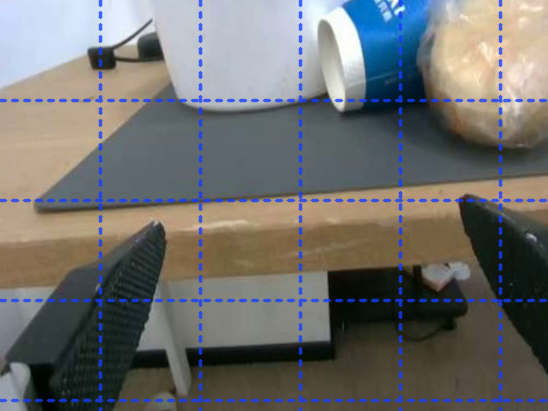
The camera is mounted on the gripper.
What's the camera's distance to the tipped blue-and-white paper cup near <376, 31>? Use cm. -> 24.5 cm
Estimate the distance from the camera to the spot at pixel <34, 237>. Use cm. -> 19.1 cm
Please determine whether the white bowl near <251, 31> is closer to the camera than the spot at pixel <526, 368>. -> Yes
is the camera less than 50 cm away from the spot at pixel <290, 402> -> No
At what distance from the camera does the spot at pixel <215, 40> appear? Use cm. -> 28.0 cm
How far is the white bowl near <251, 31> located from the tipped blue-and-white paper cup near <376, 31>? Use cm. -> 9.3 cm
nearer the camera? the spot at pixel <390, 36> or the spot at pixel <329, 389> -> The spot at pixel <390, 36>
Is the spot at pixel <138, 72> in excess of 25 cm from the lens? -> Yes
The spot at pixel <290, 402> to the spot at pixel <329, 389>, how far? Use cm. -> 11.3 cm
